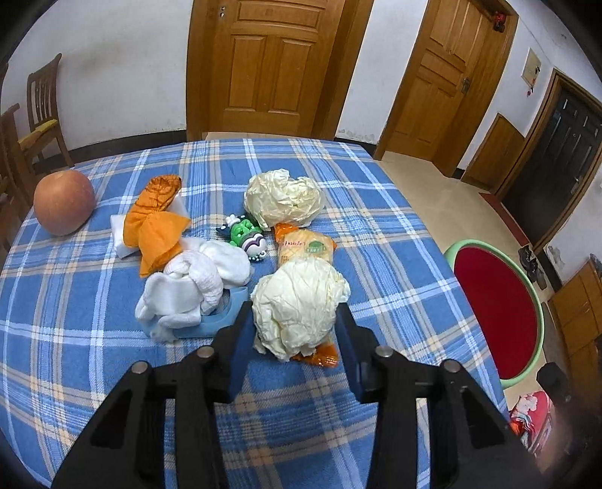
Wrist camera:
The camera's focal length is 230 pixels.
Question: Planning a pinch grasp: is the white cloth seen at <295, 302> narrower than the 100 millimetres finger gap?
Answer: Yes

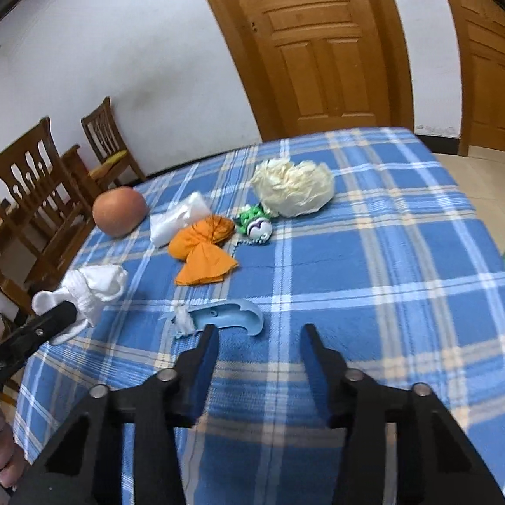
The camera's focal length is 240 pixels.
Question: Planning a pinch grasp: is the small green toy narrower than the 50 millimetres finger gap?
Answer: Yes

